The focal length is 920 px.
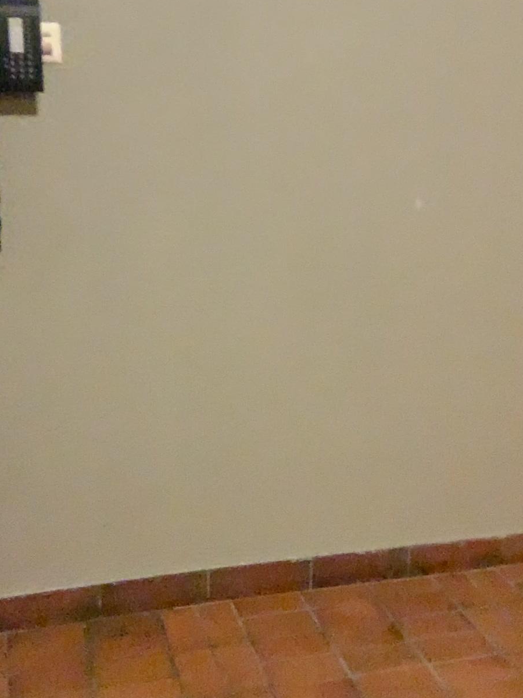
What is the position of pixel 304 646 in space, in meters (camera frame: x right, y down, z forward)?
(0.11, 0.76, 2.39)

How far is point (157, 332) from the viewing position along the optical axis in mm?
2347

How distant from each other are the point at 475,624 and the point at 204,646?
2.37 feet

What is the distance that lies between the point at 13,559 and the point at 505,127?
5.67 feet

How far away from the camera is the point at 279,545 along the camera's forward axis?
8.62ft

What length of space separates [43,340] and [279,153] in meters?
0.75

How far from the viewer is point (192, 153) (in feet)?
7.36

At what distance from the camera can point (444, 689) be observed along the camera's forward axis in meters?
2.24

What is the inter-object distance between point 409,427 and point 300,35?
1.12m

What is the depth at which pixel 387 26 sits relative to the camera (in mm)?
2291

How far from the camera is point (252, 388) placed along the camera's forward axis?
2464 mm

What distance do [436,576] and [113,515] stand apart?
3.14 ft

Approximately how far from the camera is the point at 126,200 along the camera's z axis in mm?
2232

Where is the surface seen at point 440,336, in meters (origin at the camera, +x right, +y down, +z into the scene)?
(0.50, -0.04, 2.58)

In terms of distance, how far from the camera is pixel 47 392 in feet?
7.57

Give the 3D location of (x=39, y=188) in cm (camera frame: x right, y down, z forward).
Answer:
(-53, -38, 216)

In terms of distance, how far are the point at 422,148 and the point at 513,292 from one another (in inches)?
19.9

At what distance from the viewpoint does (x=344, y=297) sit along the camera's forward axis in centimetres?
246
